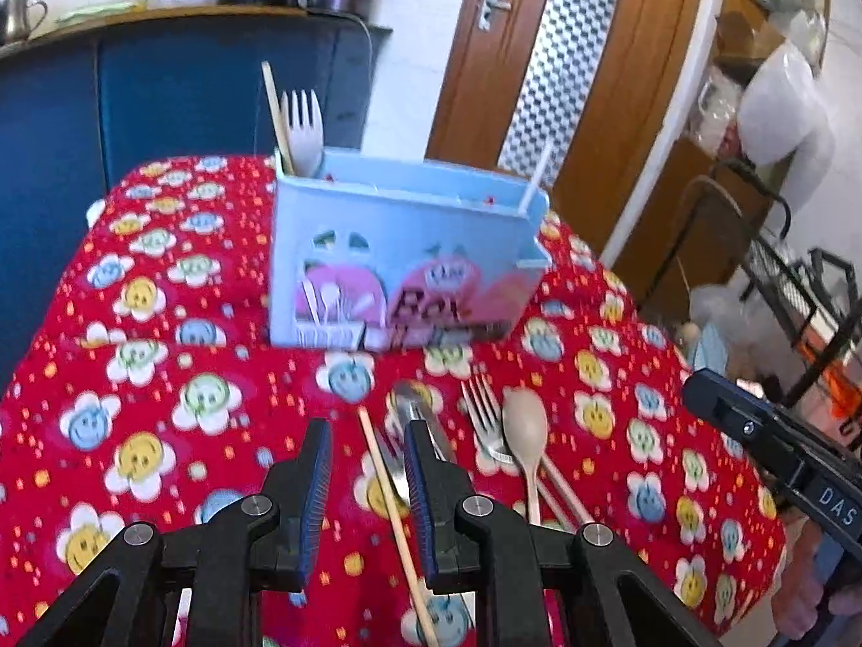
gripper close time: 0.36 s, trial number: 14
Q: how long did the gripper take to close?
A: 0.36 s
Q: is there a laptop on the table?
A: no, there isn't
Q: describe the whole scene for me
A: a black gripper reaches over a table covered in a red cloth with smiley flowers, where forks, a spoon and a chopstick are lying. a light blue box with a few utensils sticking out stands behind them. in the background there's a wooden door, blue cabinets and some plastic bags hanging on the right.
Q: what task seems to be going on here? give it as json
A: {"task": "sorting utensils into a light blue box"}
